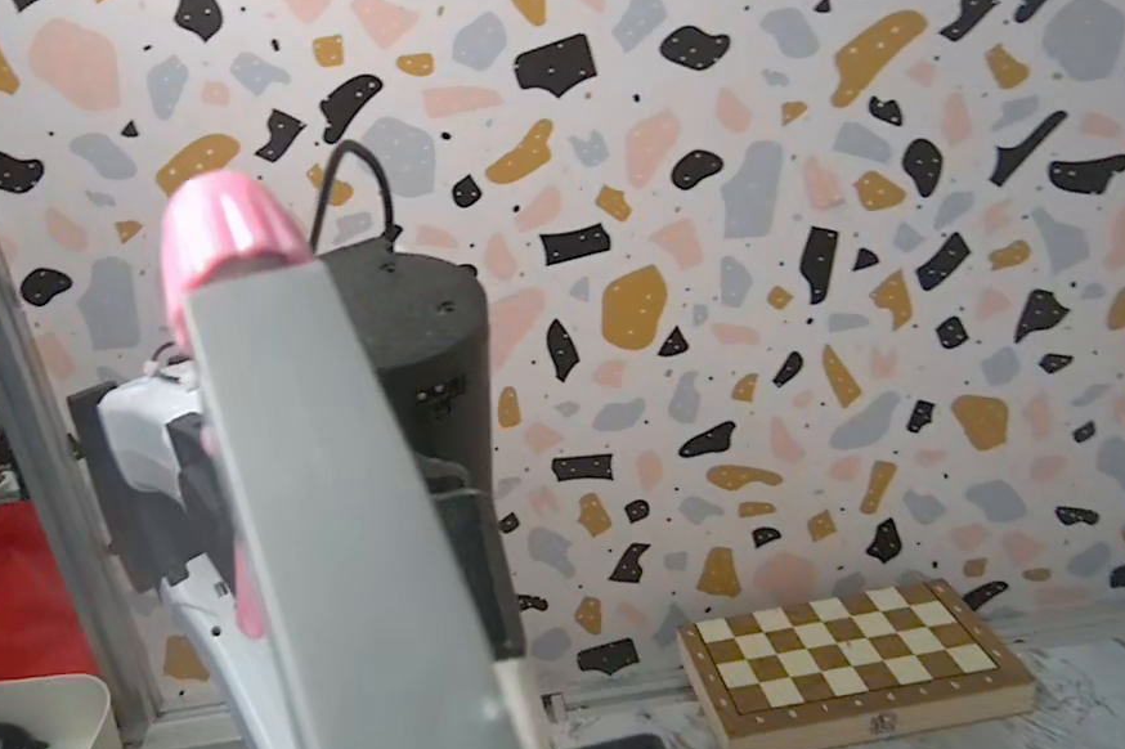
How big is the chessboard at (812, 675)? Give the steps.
Actual span ≈ 24.6 cm
Edges: (700, 696), (1003, 641)
Span in the image = sqrt((1003 - 700)^2 + (696 - 641)^2) = 308 px
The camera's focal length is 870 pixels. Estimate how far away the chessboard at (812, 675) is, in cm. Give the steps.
Depth = focal length * actual span / span in the image = 870 * 24.6 / 308 = 69.5 cm
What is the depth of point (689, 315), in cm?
69.5
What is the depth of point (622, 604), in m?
0.799
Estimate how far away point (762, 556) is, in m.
0.785
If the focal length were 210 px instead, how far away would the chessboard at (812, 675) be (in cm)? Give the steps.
Depth = focal length * actual span / span in the image = 210 * 24.6 / 308 = 16.8 cm
